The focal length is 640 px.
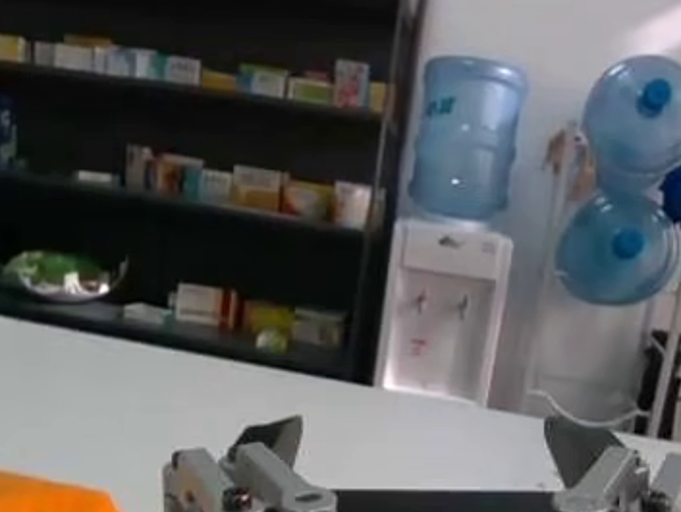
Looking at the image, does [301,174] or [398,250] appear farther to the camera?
[301,174]

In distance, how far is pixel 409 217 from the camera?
1.73 m

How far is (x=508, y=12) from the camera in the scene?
1.77m

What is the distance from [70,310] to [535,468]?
1.68 metres

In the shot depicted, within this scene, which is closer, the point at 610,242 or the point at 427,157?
the point at 610,242

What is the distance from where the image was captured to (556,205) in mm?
1517

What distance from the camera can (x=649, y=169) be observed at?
1406mm

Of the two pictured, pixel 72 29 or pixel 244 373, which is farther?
pixel 72 29

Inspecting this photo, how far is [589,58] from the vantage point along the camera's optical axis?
5.688 feet

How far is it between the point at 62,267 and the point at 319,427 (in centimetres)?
158.8

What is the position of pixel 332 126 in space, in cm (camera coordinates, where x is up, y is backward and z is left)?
(37.7, -190.1, 1.9)

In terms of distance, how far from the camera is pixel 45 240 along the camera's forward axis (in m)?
2.16

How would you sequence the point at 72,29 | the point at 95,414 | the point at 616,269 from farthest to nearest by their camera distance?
the point at 72,29 > the point at 616,269 > the point at 95,414

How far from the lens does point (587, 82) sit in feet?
5.72

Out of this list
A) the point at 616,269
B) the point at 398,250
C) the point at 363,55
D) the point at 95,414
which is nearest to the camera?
the point at 95,414

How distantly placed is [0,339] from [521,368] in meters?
1.53

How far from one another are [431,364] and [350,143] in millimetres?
697

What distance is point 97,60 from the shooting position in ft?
6.09

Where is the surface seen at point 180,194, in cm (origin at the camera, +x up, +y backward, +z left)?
(18.0, -195.1, 47.0)

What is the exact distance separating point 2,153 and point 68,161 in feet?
0.63

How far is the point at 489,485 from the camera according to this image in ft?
1.62

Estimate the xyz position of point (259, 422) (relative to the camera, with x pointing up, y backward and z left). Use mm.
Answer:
(-148, -571, 71)

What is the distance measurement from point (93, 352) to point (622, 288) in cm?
115.1
